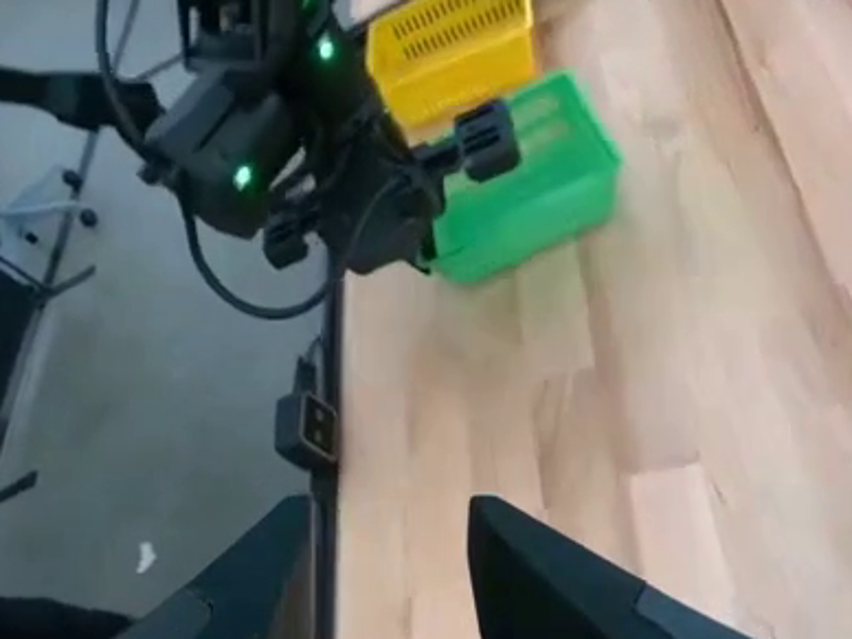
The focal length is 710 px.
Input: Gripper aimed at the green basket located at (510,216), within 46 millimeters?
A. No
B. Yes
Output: A
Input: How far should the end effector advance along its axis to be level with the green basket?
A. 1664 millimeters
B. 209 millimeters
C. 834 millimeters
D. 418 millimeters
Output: D
